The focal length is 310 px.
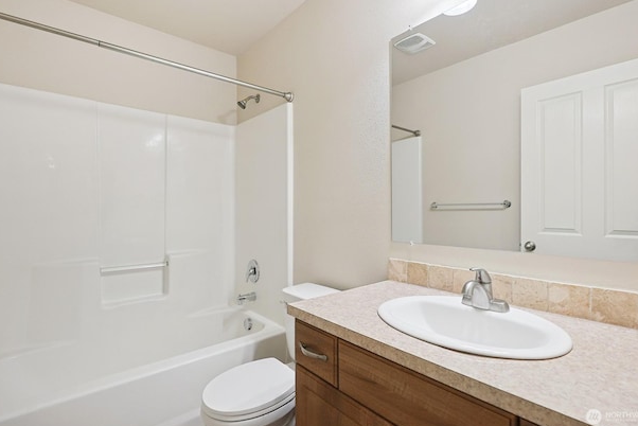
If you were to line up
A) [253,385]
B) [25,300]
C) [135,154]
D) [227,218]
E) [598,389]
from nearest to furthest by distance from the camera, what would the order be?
[598,389], [253,385], [25,300], [135,154], [227,218]

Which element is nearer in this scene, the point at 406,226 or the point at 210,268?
the point at 406,226

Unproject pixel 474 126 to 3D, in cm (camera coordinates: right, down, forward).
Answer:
(60, -33, 118)

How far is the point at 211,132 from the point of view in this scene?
2.54 m

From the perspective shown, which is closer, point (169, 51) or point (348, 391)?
point (348, 391)

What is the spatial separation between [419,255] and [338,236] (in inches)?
19.5

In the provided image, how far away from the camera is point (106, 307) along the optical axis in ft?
6.70

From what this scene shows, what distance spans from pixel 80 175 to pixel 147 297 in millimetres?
911

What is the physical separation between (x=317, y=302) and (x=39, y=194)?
1862 mm

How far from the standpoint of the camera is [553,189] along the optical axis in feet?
3.16

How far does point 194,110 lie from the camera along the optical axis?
247cm

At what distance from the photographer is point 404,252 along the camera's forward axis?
4.56ft

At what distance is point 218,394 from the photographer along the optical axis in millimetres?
1293

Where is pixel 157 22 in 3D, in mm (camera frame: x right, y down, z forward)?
(-1130, -1334, 2182)

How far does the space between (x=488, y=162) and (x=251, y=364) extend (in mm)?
1396

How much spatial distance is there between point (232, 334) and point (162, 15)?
231 centimetres

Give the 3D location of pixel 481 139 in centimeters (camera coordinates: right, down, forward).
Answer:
(61, -28, 115)

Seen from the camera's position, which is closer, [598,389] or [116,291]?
[598,389]

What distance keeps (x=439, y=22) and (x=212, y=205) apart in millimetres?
1999

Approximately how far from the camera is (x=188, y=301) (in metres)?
2.36

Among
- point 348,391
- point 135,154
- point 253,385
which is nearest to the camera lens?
point 348,391

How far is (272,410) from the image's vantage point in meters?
1.26

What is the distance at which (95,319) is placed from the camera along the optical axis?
2.01 meters
